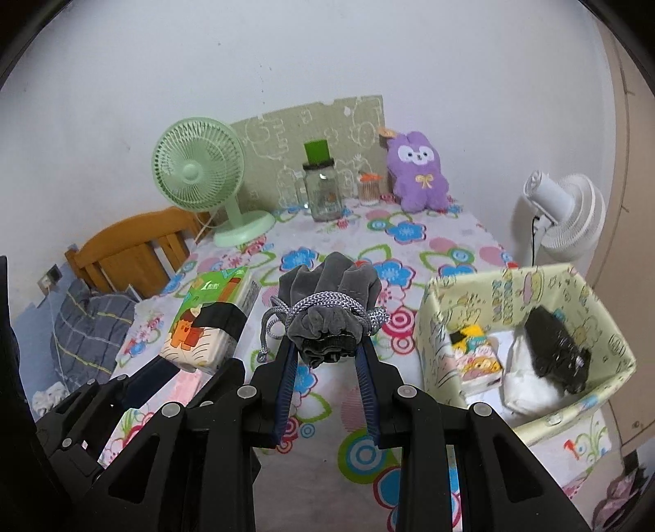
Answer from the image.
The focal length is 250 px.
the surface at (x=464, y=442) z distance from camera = 2.3 inches
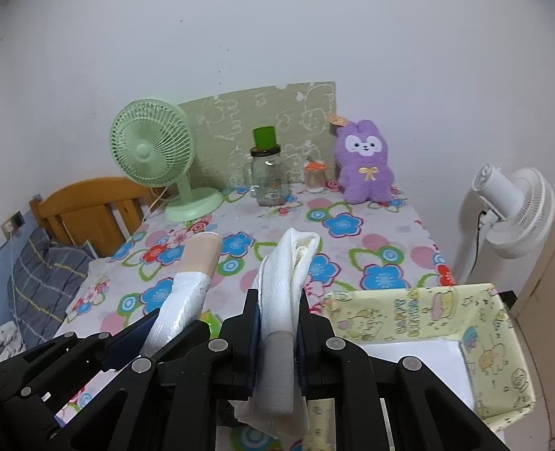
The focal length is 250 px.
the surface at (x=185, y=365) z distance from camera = 2.5 inches
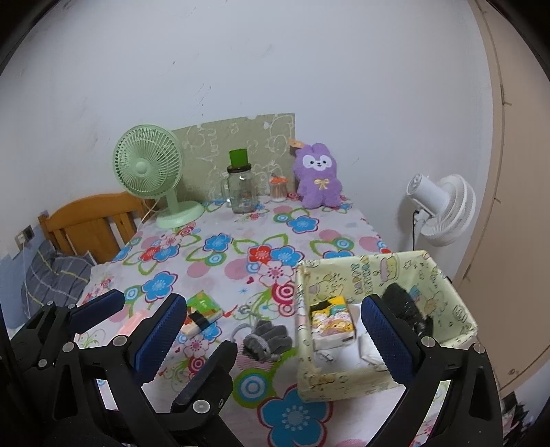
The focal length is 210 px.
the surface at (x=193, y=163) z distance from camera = 26.6 inches
